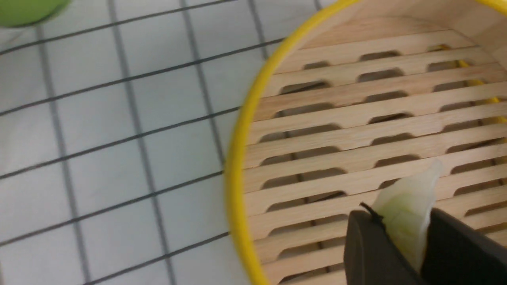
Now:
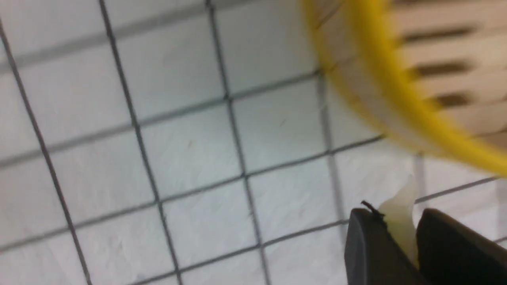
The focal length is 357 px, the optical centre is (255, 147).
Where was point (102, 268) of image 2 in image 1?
out of view
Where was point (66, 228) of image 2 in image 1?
out of view
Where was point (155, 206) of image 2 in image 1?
out of view
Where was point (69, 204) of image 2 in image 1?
out of view
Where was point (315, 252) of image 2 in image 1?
out of view
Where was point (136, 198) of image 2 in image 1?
out of view
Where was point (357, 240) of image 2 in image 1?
on the gripper
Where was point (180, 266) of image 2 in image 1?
out of view
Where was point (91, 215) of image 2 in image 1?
out of view
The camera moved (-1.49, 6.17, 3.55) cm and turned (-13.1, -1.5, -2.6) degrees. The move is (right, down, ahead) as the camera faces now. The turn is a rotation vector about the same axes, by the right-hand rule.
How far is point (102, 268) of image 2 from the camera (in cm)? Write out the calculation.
In image 1: out of view, so can't triangulate
Depth by eye ~ 21.3 cm
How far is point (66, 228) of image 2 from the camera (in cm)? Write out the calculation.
In image 1: out of view, so can't triangulate
Depth by eye ~ 20.8 cm
